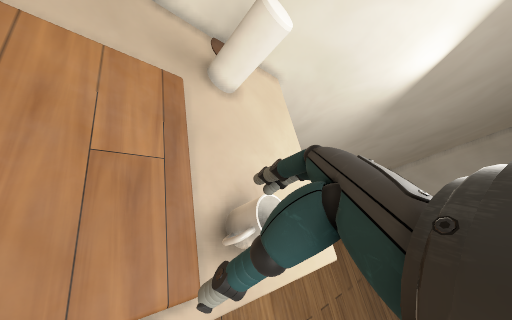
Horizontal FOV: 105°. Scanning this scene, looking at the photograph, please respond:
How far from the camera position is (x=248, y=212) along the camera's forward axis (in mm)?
343

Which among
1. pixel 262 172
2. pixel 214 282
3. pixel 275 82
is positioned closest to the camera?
pixel 214 282

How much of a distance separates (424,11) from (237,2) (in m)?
0.698

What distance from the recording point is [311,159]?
103 millimetres

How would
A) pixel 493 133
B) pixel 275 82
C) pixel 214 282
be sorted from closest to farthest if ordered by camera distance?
pixel 214 282
pixel 275 82
pixel 493 133

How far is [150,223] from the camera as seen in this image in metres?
0.286

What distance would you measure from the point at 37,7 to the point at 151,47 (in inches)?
6.96

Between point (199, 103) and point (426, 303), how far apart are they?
1.662ft

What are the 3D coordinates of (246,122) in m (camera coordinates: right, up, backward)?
(-0.028, 0.110, -0.581)

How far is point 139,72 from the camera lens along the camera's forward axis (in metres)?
0.384

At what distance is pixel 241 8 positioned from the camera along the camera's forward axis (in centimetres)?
59.3

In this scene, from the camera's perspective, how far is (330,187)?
7.7 centimetres

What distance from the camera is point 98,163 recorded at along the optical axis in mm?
274

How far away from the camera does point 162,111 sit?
38.1cm

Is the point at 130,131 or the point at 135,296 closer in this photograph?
the point at 135,296

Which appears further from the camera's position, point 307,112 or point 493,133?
point 493,133

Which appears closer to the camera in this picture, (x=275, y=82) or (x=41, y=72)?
(x=41, y=72)

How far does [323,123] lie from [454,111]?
3.929 ft

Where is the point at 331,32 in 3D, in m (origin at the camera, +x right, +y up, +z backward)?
(0.278, 0.470, -0.728)

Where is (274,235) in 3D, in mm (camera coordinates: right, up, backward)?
(8, -31, -81)

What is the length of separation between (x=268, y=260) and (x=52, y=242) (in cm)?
26.6

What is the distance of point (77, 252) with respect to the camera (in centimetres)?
22.4

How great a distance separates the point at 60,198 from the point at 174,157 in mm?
157
